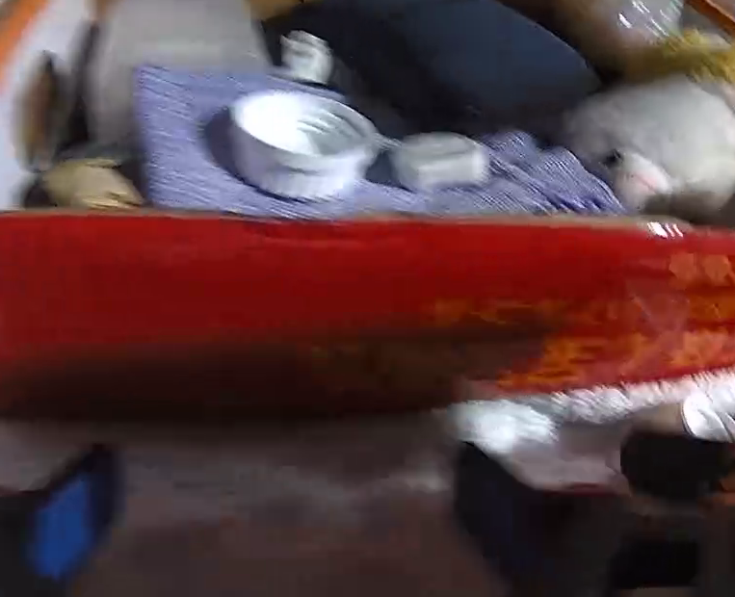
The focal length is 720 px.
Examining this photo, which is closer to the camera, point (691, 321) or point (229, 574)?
point (229, 574)

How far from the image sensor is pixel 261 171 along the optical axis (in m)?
0.195

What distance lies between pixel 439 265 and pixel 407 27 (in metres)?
0.135

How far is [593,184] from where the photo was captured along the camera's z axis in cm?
21.6

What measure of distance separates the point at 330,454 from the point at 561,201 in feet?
0.324

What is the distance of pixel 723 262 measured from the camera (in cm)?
17.1

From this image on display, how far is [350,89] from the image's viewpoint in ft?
0.855

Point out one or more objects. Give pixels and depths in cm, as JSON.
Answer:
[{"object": "red cardboard box", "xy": [201, 309], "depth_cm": 15.3}]

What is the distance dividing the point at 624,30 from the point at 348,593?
26.2 cm

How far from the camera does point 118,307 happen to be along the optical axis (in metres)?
0.148

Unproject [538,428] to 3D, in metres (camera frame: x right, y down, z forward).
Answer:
(0.048, 0.036, 0.194)

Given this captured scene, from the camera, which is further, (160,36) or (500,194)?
(160,36)

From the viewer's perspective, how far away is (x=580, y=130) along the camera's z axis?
9.11 inches

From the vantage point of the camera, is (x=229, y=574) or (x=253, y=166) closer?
(x=229, y=574)

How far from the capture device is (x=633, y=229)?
0.159m

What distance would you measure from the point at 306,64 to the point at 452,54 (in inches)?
2.41

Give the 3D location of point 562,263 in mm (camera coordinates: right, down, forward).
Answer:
(45, -8, 161)

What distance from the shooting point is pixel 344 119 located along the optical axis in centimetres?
21.9
